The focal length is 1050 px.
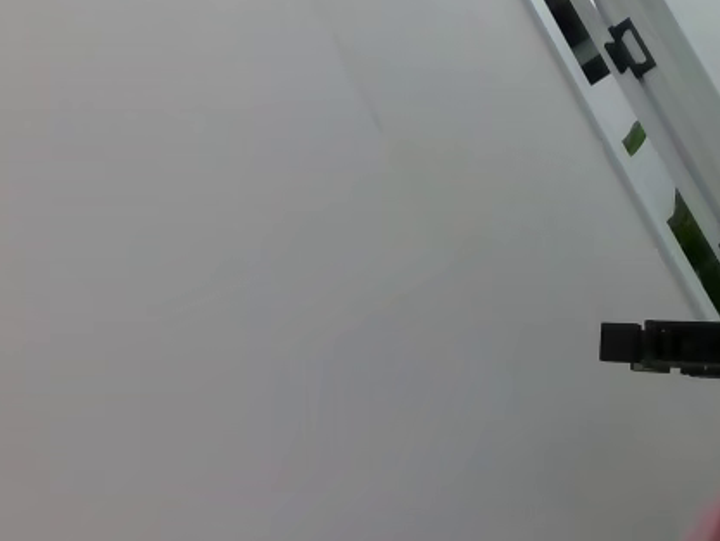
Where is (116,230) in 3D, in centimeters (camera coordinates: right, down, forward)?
(-14.6, -2.4, 63.5)

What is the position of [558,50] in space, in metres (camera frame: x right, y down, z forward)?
(0.265, -0.294, 1.395)

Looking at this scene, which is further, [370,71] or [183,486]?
[370,71]

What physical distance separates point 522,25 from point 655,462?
0.613 m

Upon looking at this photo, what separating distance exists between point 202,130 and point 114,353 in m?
0.216

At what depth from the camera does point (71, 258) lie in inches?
23.59

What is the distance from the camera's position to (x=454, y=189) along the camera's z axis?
988 mm

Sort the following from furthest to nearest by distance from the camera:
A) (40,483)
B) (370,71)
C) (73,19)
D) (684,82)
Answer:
1. (684,82)
2. (370,71)
3. (73,19)
4. (40,483)

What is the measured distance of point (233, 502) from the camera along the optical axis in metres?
0.598

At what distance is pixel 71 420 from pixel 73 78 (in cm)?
23.9

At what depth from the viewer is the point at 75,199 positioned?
2.047 ft

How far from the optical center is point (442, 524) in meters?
0.726

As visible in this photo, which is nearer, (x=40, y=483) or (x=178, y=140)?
(x=40, y=483)

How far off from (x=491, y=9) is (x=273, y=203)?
2.114ft

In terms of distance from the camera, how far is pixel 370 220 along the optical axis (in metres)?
0.851

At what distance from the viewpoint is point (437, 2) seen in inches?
46.70

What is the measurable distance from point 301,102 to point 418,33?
291 mm

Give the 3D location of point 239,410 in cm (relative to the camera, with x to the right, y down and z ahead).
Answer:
(-7.3, 8.4, 63.7)

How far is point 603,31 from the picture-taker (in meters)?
2.182

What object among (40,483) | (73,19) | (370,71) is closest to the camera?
(40,483)

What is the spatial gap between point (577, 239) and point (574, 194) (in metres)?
0.075

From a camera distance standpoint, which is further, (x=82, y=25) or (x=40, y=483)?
(x=82, y=25)

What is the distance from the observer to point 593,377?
1003mm
